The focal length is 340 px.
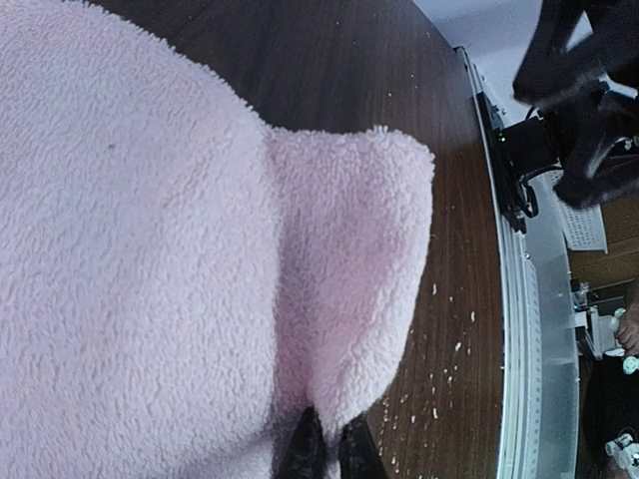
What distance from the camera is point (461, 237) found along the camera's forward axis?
0.226 meters

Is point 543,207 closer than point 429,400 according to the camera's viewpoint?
No

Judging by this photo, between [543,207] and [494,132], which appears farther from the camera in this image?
[543,207]

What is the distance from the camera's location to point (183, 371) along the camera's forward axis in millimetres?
69

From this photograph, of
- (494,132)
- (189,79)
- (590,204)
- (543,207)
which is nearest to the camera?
(189,79)

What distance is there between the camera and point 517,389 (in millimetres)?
252

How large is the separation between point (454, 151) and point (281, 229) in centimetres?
21.8

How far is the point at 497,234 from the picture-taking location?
0.951 ft

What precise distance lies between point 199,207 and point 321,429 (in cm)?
6.6

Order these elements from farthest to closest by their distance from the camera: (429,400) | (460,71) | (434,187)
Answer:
(460,71) > (434,187) > (429,400)

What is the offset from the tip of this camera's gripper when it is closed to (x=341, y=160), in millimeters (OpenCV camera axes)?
(3, -79, 4)

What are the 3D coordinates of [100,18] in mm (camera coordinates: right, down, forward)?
(-61, -62, 61)

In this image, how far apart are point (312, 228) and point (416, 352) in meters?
0.095

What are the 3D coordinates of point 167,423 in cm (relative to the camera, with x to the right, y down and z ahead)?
(-3.6, 3.9, 6.2)

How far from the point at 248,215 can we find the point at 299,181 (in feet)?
0.064

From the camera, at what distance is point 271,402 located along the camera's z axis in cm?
8.4

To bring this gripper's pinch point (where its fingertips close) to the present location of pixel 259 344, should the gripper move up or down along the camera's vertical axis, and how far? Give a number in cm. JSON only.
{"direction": "up", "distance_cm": 2.8}

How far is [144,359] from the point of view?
0.205ft

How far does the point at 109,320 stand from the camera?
0.059m

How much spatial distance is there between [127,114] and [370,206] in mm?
69

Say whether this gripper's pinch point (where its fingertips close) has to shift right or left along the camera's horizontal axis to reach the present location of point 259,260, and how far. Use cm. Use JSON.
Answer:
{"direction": "left", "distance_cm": 2.0}

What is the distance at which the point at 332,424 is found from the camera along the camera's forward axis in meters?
0.078

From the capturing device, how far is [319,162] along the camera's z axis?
100 mm

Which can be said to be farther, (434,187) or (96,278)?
(434,187)

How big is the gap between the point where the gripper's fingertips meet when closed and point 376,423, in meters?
0.044

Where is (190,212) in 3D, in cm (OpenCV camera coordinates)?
(-3.4, -0.9, 7.8)

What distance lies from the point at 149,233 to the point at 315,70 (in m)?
0.129
